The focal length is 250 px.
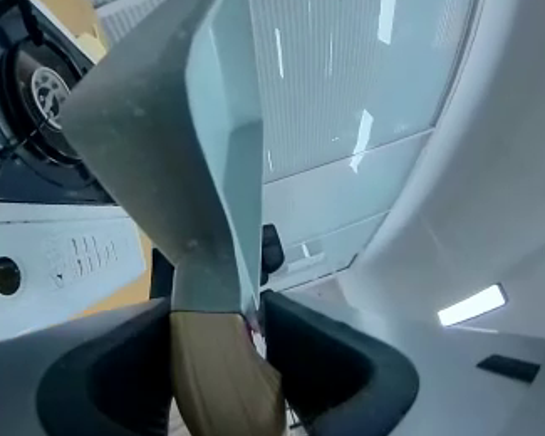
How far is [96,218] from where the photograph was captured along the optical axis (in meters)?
0.21

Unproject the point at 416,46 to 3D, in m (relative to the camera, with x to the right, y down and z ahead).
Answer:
(0.680, -0.725, 0.930)

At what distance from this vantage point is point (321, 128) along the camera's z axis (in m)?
1.17

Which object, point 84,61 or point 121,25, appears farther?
point 121,25

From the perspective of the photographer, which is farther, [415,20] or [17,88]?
[415,20]

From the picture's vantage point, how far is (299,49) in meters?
0.78

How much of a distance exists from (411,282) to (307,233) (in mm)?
1942

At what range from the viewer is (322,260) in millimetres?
3165

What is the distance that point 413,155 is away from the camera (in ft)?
5.60

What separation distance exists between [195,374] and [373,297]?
4.15 m

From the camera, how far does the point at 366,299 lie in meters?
3.77

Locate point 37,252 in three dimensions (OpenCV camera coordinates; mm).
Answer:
(-155, 30, 127)

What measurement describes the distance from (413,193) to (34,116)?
2616mm

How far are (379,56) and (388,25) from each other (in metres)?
0.13

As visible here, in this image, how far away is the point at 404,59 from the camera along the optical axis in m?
0.97

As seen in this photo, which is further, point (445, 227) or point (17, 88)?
point (445, 227)

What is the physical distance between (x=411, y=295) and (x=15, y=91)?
3.94 m

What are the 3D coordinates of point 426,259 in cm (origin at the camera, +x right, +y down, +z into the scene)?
(182.8, 52.1, 291.5)

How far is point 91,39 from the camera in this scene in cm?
37.1

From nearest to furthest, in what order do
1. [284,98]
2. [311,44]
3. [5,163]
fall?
[5,163], [311,44], [284,98]

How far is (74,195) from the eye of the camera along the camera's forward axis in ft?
0.60

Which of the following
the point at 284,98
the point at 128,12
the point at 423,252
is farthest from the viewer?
the point at 423,252

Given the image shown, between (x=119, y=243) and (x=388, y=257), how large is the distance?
12.809ft
